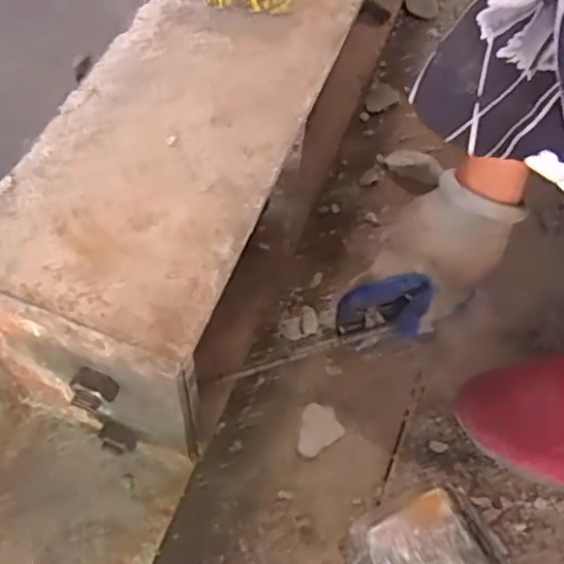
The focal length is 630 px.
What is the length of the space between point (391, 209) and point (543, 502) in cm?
27.7

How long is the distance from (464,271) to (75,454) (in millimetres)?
308

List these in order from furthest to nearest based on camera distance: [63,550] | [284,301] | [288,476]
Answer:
1. [284,301]
2. [288,476]
3. [63,550]

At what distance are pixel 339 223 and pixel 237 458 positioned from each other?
23.6 centimetres

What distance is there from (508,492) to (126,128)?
376 millimetres

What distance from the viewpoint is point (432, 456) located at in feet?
1.620

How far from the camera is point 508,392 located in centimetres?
49.2

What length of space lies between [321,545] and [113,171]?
29.9cm

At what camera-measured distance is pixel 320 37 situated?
428mm

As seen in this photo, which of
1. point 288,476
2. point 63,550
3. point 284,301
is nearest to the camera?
point 63,550

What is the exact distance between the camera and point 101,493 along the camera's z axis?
455 millimetres

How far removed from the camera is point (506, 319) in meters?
0.558

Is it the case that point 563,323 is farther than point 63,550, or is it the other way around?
point 563,323

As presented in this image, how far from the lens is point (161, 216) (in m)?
0.345

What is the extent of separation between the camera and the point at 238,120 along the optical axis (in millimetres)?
386

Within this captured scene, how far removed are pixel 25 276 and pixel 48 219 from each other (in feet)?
0.121

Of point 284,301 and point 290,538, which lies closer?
point 290,538

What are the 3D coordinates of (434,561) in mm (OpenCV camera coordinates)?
(62, 115, 271)

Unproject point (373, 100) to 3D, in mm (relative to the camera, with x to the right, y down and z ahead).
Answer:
(96, -194, 668)

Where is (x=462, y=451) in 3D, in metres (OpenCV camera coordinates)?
(0.137, 0.128, 0.497)

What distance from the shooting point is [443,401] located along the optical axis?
0.517 meters

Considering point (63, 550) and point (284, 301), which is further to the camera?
point (284, 301)

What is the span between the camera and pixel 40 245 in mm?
331
